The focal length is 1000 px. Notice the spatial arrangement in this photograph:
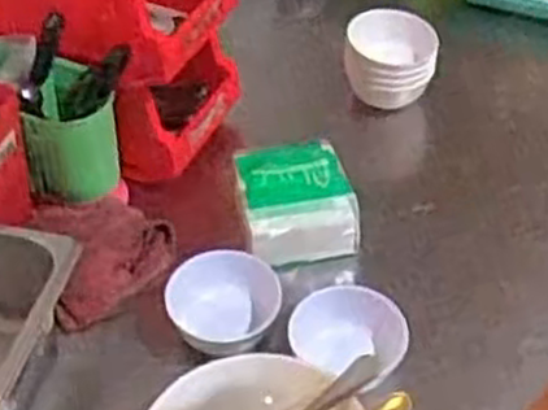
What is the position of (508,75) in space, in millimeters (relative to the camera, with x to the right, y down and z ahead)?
(265, -146, 1108)

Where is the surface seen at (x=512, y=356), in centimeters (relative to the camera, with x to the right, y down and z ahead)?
(19.8, 12.5, 82.9)

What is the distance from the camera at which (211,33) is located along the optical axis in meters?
0.913

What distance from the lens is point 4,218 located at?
0.837 m

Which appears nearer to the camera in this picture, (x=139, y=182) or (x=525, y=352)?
(x=525, y=352)

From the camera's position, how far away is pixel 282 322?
2.812ft

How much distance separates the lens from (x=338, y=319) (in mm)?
817

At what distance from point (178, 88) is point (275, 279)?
21.5 centimetres

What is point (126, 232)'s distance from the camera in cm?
88.3

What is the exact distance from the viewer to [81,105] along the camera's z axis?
848 millimetres

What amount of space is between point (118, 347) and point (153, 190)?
0.641 feet

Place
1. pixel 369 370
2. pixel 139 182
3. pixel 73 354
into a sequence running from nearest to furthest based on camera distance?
1. pixel 369 370
2. pixel 73 354
3. pixel 139 182

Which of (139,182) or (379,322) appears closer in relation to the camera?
(379,322)

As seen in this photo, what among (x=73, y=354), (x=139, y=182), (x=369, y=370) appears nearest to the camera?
(x=369, y=370)

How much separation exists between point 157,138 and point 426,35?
30.5cm

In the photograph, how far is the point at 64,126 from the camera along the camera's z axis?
85.7 cm

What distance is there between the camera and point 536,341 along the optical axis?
834 mm

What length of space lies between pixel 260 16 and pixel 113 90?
49.1 centimetres

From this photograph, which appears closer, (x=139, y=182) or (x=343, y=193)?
(x=343, y=193)

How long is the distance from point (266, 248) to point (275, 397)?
6.65 inches

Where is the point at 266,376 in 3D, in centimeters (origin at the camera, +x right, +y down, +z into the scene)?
(-0.5, 13.0, 76.3)

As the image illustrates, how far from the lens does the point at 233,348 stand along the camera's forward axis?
0.795 m

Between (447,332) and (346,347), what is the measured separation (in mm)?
93
